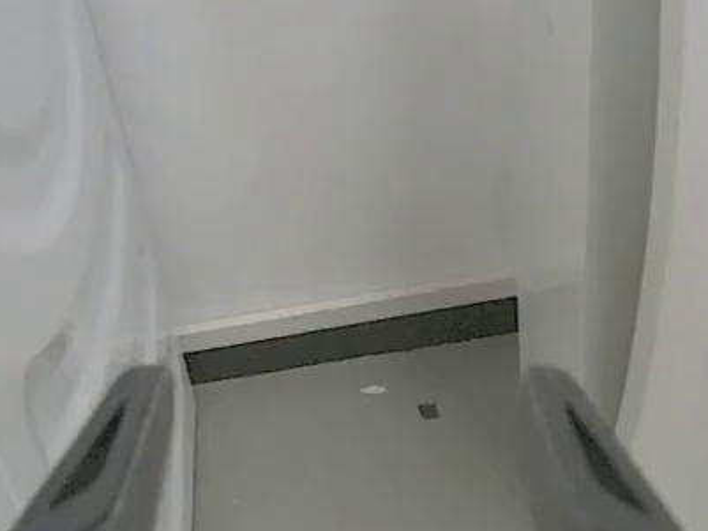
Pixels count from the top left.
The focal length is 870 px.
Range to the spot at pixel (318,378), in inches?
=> Approx. 34.6 in.
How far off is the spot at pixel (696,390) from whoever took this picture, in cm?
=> Approx. 48.8 cm.
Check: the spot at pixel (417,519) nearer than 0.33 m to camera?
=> No.
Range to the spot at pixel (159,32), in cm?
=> Approx. 71.8 cm.
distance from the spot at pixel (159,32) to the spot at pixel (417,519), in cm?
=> Approx. 44.7 cm.
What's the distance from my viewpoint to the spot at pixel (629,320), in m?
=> Approx. 0.515 m.
